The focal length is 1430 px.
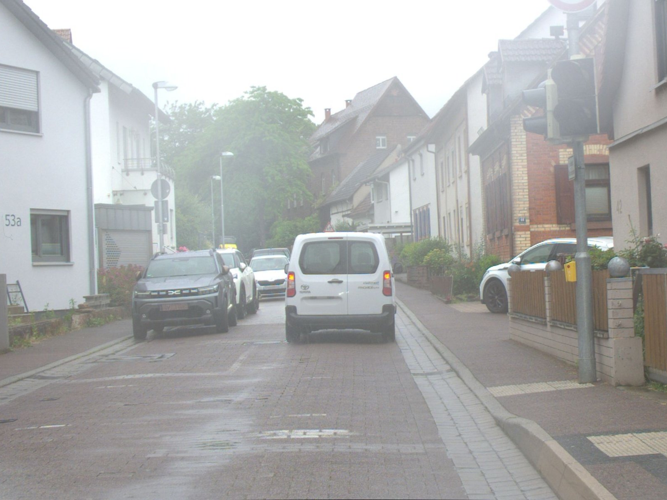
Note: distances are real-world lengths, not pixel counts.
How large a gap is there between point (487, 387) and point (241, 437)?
3.99 metres

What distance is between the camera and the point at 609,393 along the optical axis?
1299cm

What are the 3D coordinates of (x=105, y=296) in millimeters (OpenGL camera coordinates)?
(-5355, -1075, -33646)

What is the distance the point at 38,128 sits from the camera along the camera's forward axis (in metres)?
31.9

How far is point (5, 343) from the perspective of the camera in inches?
940

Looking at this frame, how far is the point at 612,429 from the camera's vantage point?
980 centimetres

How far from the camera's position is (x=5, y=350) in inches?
935

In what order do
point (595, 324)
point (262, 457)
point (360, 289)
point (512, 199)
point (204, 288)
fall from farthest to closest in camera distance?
1. point (512, 199)
2. point (204, 288)
3. point (360, 289)
4. point (595, 324)
5. point (262, 457)

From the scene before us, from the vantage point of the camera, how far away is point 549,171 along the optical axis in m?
37.1

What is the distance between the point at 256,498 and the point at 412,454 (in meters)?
2.11

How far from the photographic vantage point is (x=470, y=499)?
8547mm

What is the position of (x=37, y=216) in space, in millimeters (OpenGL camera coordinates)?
(-6504, 734, -31477)

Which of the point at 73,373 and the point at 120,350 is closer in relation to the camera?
the point at 73,373

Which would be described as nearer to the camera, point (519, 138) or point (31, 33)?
point (31, 33)

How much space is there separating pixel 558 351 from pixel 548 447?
27.3ft

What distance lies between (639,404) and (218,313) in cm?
1584

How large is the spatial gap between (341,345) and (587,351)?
294 inches

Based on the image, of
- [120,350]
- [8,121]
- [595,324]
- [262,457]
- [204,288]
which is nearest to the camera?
[262,457]

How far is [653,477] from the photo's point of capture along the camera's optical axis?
7756mm

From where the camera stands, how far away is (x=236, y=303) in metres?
27.0

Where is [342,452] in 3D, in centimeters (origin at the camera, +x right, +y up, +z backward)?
(7, -149, -1056)

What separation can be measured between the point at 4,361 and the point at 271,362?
15.5ft
